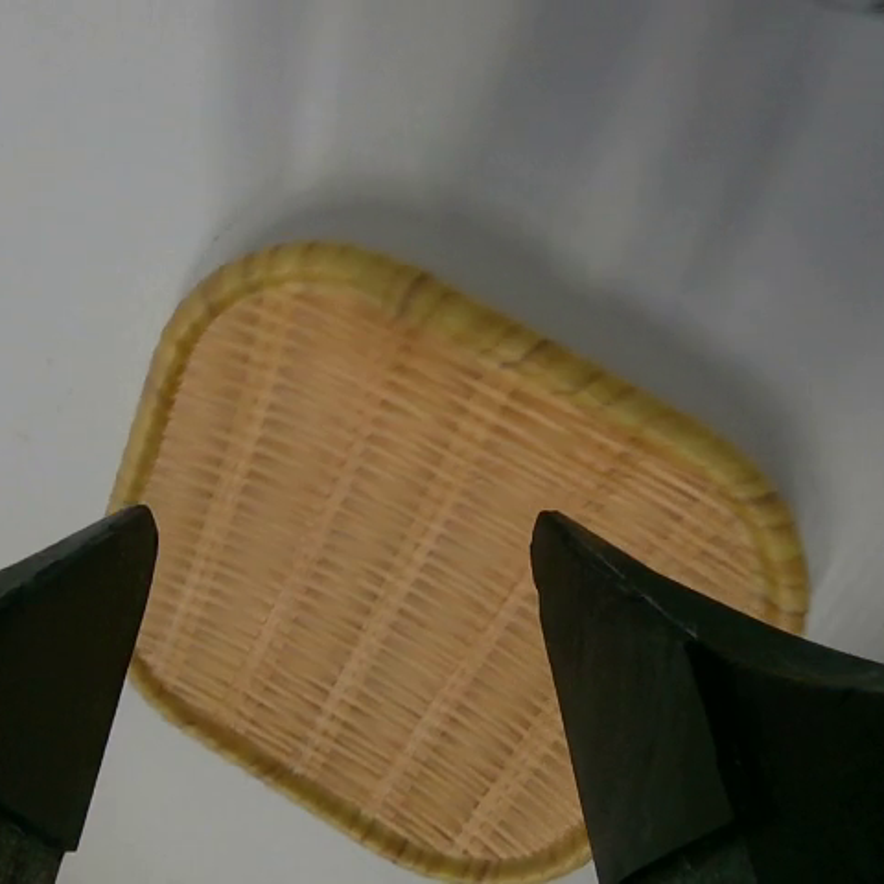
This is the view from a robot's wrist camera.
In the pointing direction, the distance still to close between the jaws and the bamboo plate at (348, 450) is 5.4 cm.
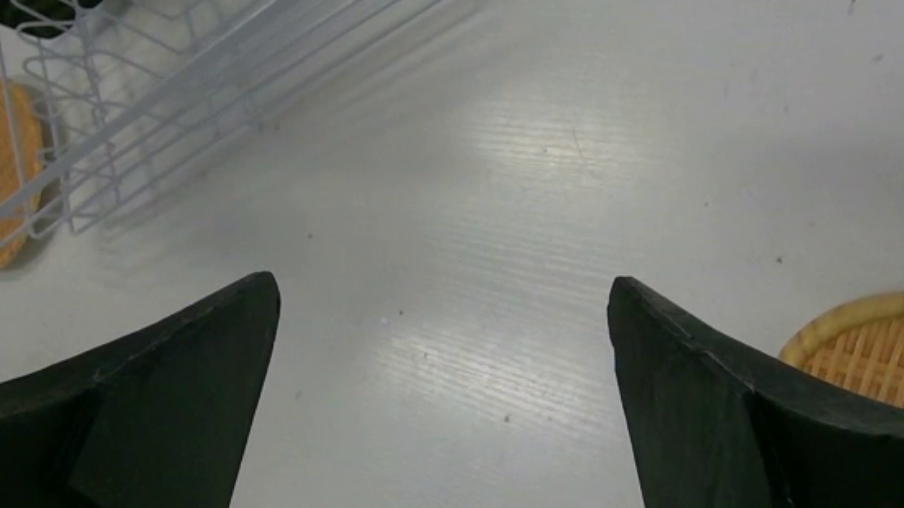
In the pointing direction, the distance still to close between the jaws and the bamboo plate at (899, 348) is 4.3 cm.
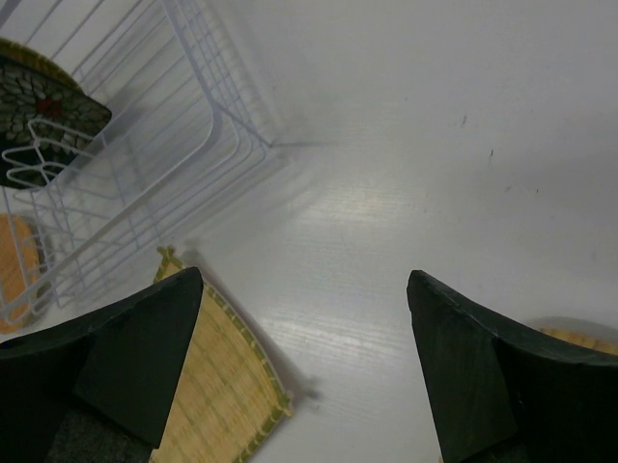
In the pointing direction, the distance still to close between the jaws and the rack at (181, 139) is 27.8 cm.
